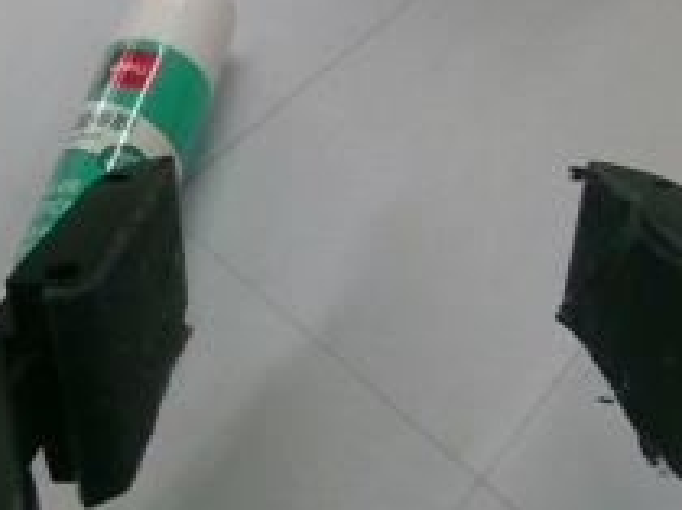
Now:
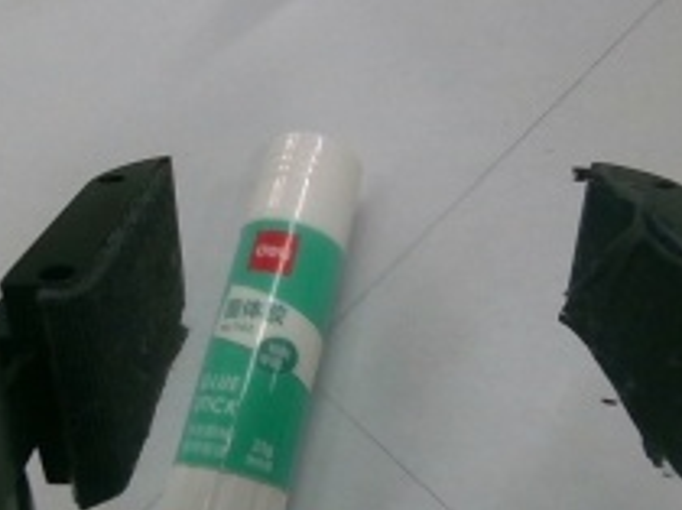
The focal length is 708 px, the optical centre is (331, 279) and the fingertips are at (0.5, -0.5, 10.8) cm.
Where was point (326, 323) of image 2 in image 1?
[190, 151]
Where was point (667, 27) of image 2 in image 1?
out of view
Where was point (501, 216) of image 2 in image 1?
[384, 72]
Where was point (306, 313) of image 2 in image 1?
[167, 134]
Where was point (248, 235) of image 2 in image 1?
[107, 56]
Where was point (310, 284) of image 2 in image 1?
[174, 107]
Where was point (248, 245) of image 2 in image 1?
[105, 63]
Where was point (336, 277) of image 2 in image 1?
[202, 109]
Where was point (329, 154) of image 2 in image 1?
out of view
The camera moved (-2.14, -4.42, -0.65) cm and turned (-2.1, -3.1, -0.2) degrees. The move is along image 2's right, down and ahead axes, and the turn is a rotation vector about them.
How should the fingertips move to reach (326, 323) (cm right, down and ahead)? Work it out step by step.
Match in image 1: (190, 151)
Lens distortion: small
Corrected for the turn = (190, 151) rotated by (2.1, 3.1, 0.2) degrees = (229, 125)
Parallax in y = 125 - 323 = -198 px
Pixels from centre = 125 - 279 = -154 px
Depth = (focal length * move down - pixels from centre * move ahead) / parallax = (708 * (-4.42) - (-154) * (-0.65)) / (-198) = (-3129.36 - 100.1) / (-198) = -3229.46 / (-198) = 16.3 cm
Right of the camera = (x - centre x) * depth / focal length = (326 - 331) * 16.3 / 708 = -0.1 cm
Down from the camera = (y - centre y) * depth / focal length = (323 - 279) * 16.3 / 708 = 1.0 cm
From the fingertips = (right, down, depth) - fingertips = (-0.1, 1.0, 16.3) - (0.5, -0.5, 10.8) = (-0.6, 1.5, 5.5) cm
Would the fingertips close on that exact spot? no
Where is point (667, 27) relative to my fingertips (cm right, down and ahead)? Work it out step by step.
Match in image 1: out of view, so can't triangulate
Depth ≈ 21.7 cm
Right of the camera = (x - centre x) * depth / focal length = (667 - 331) * 21.7 / 708 = 10.3 cm
Down from the camera = (y - centre y) * depth / focal length = (27 - 279) * 21.7 / 708 = -7.7 cm
From the fingertips = (right, down, depth) - fingertips = (10.3, -7.7, 21.7) - (0.5, -0.5, 10.8) = (9.8, -7.2, 10.9) cm
Would the fingertips close on that exact spot? no
